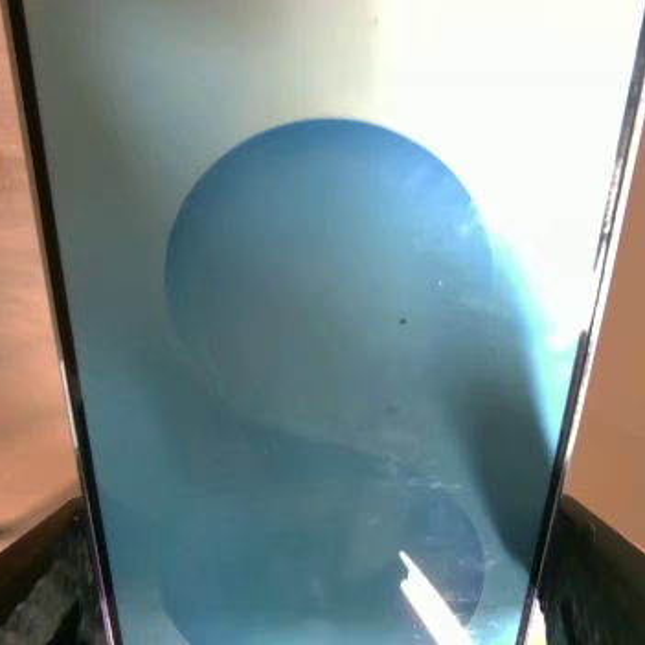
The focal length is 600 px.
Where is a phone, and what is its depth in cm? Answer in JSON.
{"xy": [333, 155], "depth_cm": 6.9}
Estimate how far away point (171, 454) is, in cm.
7.9
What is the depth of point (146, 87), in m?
0.07
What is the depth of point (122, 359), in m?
0.07
